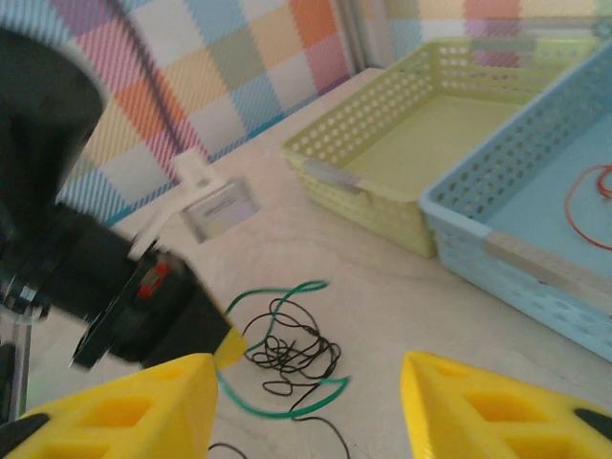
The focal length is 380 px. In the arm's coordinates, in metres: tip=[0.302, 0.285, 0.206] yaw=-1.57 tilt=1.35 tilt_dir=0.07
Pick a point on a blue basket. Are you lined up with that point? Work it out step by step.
Blue basket: at (495, 214)
Where the gripper would land if lowered straight down: below the image
Offset right in the image ≈ 0.133 m
Offset up in the image ≈ 0.233 m
Image right, in the arm's axes = (cos(yaw), sin(yaw)) = (cos(-1.57), sin(-1.57)) = (0.001, -1.000)
Image up, in the arm's axes = (-sin(yaw), cos(yaw)) = (1.000, 0.001)
Move = offset right × image right + offset up × image up = 0.133 × (0.001, -1.000) + 0.233 × (1.000, 0.001) = (0.233, -0.133) m
New position = tip + move = (0.302, 0.285) + (0.233, -0.133) = (0.535, 0.152) m
Length of the move = √(0.233² + (-0.133)²) = 0.268 m
Lined up (within 0.02 m)? 0.268 ≥ 0.02, so no
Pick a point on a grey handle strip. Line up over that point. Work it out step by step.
Grey handle strip: at (549, 268)
Where the gripper would land if lowered straight down: below the image
Offset right in the image ≈ 0.111 m
Offset up in the image ≈ 0.099 m
Image right, in the arm's axes = (cos(yaw), sin(yaw)) = (cos(-1.57), sin(-1.57)) = (0.001, -1.000)
Image up, in the arm's axes = (-sin(yaw), cos(yaw)) = (1.000, 0.001)
Move = offset right × image right + offset up × image up = 0.111 × (0.001, -1.000) + 0.099 × (1.000, 0.001) = (0.099, -0.111) m
New position = tip + move = (0.302, 0.285) + (0.099, -0.111) = (0.401, 0.174) m
Length of the move = √(0.099² + (-0.111)²) = 0.149 m
Lined up before the move (within 0.02 m)? 0.149 ≥ 0.02, so no
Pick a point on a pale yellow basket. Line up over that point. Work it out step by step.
Pale yellow basket: at (366, 160)
Where the gripper would land if lowered straight down: below the image
Offset right in the image ≈ 0.031 m
Offset up in the image ≈ 0.395 m
Image right, in the arm's axes = (cos(yaw), sin(yaw)) = (cos(-1.57), sin(-1.57)) = (0.001, -1.000)
Image up, in the arm's axes = (-sin(yaw), cos(yaw)) = (1.000, 0.001)
Move = offset right × image right + offset up × image up = 0.031 × (0.001, -1.000) + 0.395 × (1.000, 0.001) = (0.395, -0.031) m
New position = tip + move = (0.302, 0.285) + (0.395, -0.031) = (0.697, 0.254) m
Length of the move = √(0.395² + (-0.031)²) = 0.396 m
Lined up before the move (within 0.02 m)? 0.396 ≥ 0.02, so no
